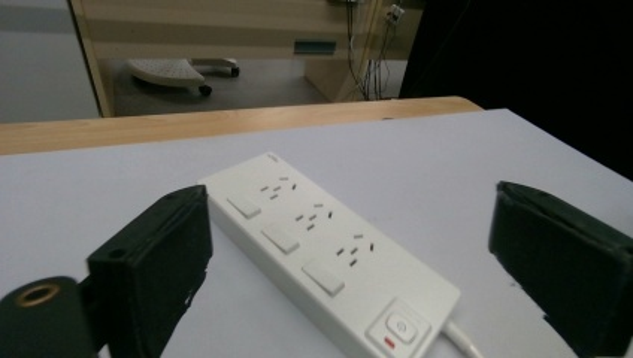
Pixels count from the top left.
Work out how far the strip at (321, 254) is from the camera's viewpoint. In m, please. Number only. 0.238
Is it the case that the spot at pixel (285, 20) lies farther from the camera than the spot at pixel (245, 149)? yes
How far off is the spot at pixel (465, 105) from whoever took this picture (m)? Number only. 0.647
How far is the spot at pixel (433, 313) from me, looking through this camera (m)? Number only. 0.215
